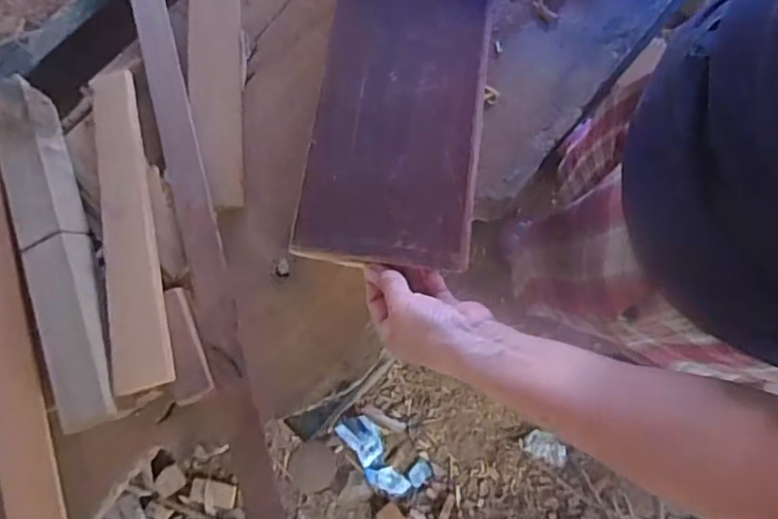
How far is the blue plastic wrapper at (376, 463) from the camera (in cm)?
116.4
